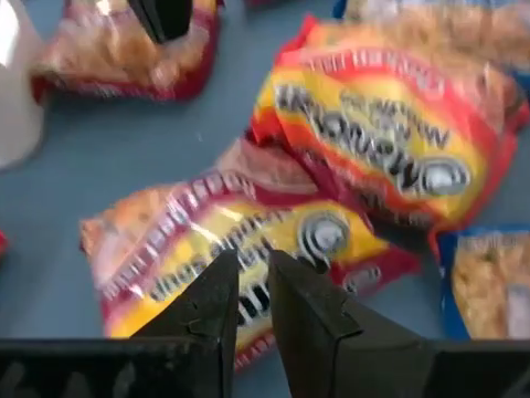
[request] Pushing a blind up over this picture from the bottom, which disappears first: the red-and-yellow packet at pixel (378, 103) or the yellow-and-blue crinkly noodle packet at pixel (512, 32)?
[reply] the red-and-yellow packet
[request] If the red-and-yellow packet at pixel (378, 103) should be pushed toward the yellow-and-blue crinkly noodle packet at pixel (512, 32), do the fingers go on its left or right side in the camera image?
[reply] left
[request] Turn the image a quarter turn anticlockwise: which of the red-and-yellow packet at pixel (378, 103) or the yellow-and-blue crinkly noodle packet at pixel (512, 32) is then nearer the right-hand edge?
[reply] the red-and-yellow packet
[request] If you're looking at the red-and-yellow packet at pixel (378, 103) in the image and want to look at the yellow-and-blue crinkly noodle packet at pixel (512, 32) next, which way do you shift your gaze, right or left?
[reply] right
